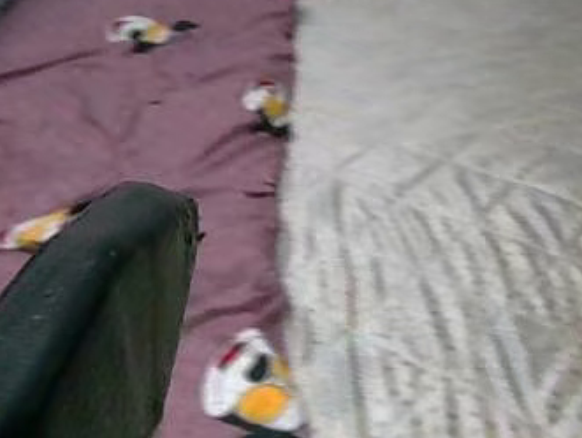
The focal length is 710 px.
How much depth separates the spot at (463, 357) from the spot at (398, 55)?
A. 14.3 cm
B. 31.8 cm
C. 21.3 cm
D. 47.4 cm
=> D
Which lies at a shorter distance from the camera: the spot at (32, 2) or the spot at (382, 416)?
A. the spot at (382, 416)
B. the spot at (32, 2)
=> A
How far is the spot at (92, 44) from where the picture was taken?
A. 106.0 cm
B. 204.9 cm
C. 54.9 cm
D. 28.4 cm
=> A
If I'm looking through this camera, how far away is the spot at (345, 36)?
A. 53.7 cm
B. 111.9 cm
C. 233.1 cm
=> B
Camera distance of the spot at (473, 430)?
A. 25.5 cm
B. 51.8 cm
=> B
